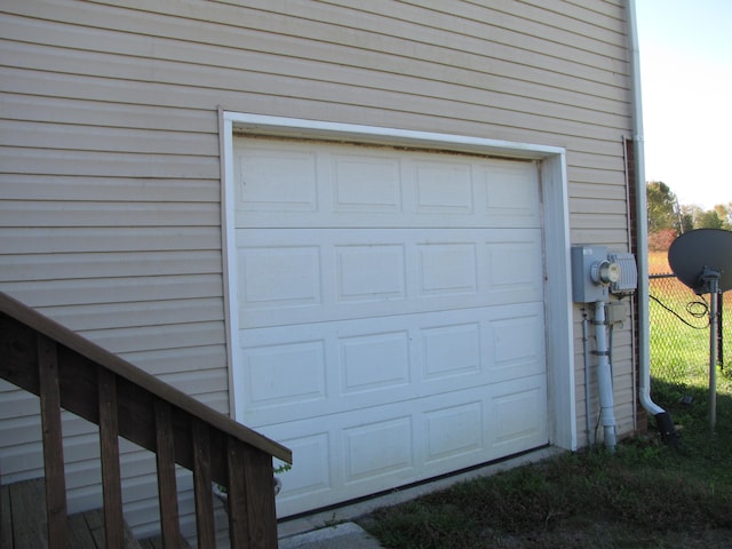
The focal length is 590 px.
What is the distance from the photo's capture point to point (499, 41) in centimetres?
428

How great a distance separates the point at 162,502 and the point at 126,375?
46 cm

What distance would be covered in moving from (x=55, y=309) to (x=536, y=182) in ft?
11.6

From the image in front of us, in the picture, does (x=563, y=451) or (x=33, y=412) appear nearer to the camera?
(x=33, y=412)

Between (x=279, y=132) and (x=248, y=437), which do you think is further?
(x=279, y=132)

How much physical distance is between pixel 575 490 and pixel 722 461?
150 centimetres

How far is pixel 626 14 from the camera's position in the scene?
198 inches

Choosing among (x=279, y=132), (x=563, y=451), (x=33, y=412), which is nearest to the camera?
(x=33, y=412)

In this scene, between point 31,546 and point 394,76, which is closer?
point 31,546

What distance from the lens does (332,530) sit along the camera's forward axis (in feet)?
10.8

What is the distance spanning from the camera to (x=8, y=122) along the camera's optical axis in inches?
106

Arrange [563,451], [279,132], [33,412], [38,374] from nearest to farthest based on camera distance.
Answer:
1. [38,374]
2. [33,412]
3. [279,132]
4. [563,451]

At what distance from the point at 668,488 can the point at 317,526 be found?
2203 millimetres

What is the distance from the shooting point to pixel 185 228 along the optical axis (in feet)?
10.1

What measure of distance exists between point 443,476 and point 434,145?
228 cm

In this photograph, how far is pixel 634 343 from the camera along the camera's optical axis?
5070mm

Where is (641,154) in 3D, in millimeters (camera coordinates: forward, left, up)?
(5082, -2353, 1022)

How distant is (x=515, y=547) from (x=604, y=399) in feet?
6.31

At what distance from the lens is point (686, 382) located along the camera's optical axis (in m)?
6.82

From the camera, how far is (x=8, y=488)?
259 centimetres

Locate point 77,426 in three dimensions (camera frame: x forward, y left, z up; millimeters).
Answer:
(2828, 1375, -721)

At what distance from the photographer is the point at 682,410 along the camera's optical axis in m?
5.73

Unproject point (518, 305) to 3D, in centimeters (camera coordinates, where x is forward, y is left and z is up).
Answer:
(456, -117, -24)
